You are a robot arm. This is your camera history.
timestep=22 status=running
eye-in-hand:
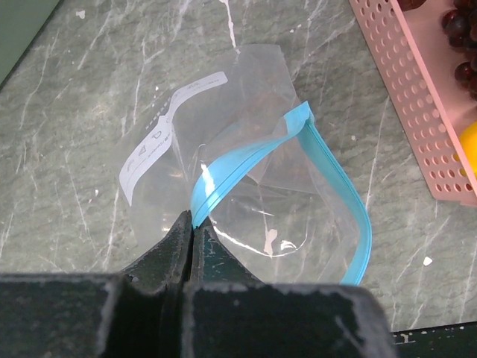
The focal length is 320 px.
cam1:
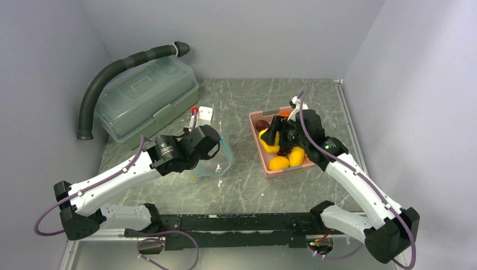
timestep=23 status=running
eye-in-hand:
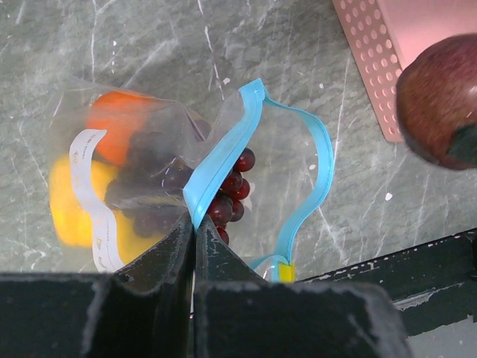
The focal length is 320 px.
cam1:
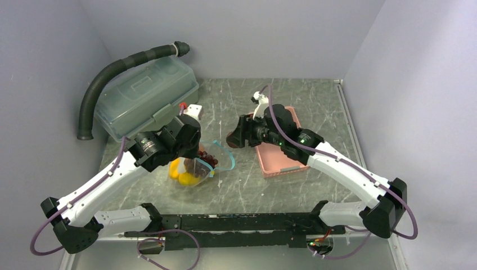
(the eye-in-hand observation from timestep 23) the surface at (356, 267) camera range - 42 cm
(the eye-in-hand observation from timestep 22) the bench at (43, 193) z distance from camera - 37 cm
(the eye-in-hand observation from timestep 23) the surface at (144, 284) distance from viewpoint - 7 cm
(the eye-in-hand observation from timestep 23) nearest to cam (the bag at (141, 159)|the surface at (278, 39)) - The bag at (141, 159)
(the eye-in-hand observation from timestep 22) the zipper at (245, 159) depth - 14 cm
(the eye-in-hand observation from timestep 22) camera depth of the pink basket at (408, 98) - 34 cm
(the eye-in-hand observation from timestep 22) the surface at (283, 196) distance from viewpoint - 38 cm
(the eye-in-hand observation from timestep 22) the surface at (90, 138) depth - 38 cm
